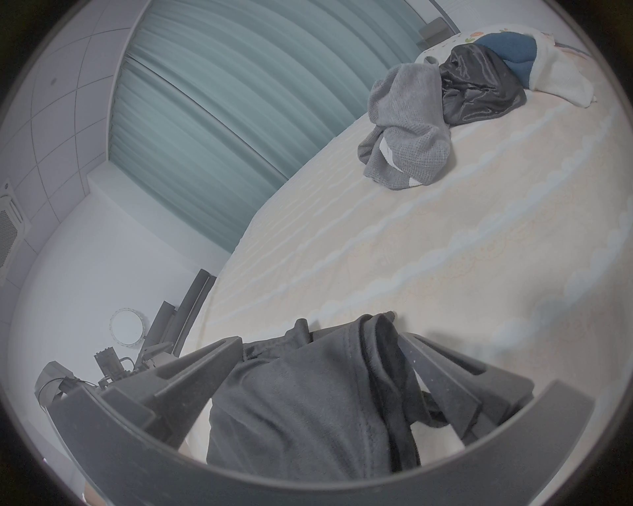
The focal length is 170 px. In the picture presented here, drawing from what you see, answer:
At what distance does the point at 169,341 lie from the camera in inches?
58.73

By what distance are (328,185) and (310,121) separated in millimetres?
1063

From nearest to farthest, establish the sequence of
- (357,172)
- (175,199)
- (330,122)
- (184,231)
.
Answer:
(357,172) < (330,122) < (175,199) < (184,231)

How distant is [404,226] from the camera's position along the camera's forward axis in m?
0.166

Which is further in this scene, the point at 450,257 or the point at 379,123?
the point at 379,123

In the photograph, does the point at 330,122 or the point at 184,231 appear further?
the point at 184,231

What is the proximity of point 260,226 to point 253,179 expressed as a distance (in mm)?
940

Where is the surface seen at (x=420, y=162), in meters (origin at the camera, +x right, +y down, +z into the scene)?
(0.113, -0.098, 0.154)

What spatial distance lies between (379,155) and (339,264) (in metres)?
0.177

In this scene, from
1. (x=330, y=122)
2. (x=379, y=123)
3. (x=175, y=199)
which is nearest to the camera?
(x=379, y=123)

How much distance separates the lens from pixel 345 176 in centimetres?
37.6

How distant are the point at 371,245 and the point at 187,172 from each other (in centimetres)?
218.3

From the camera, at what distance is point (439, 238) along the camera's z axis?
0.420 feet

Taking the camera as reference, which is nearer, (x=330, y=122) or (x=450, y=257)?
(x=450, y=257)

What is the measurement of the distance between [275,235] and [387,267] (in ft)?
1.346

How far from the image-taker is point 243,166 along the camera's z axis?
1.431 m

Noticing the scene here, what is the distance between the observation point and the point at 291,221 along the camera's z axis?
0.474 m

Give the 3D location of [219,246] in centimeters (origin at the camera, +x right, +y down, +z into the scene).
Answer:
(-148.0, -11.2, 240.9)

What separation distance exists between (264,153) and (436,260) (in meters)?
1.582

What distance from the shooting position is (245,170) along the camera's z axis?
146.1cm

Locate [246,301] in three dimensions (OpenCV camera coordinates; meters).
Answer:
(-0.162, 0.112, 0.375)

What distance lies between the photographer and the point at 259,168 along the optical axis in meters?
1.430

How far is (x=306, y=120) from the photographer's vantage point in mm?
1093
